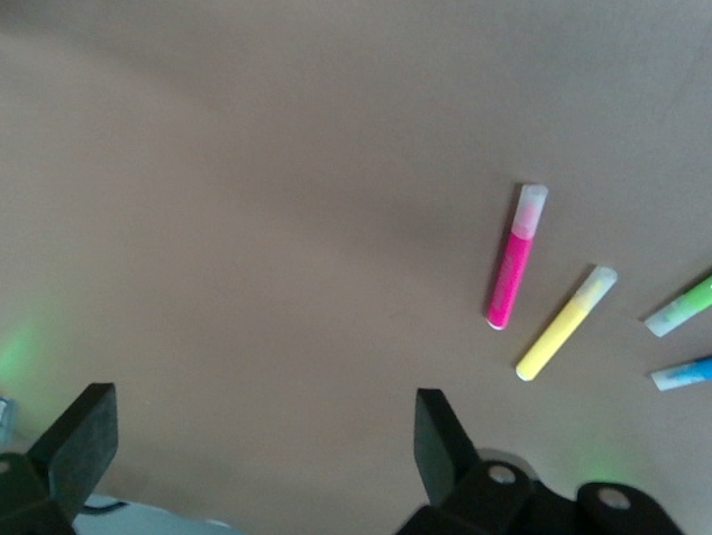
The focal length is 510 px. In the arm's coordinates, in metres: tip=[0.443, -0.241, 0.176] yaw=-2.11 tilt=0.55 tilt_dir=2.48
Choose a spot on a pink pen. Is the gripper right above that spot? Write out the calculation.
Pink pen: at (533, 195)
Going straight down, the gripper lands at: (300, 149)
Error right in the picture ~ 0.148 m
Error up in the picture ~ -0.029 m
Picture right, in the arm's axes = (cos(yaw), sin(yaw)) = (cos(-2.11), sin(-2.11)) = (-0.513, -0.858)
Picture up, in the arm's axes = (-sin(yaw), cos(yaw)) = (0.858, -0.513)
Move = error right * picture right + error up * picture up = 0.148 * (-0.513, -0.858) + (-0.029) * (0.858, -0.513) = (-0.101, -0.112) m
Goal = tip + move = (0.443, -0.241) + (-0.101, -0.112) = (0.342, -0.353) m
Length of the move = sqrt((-0.101)**2 + (-0.112)**2) = 0.151 m
Lined up (within 0.02 m)? 0.151 >= 0.02, so no
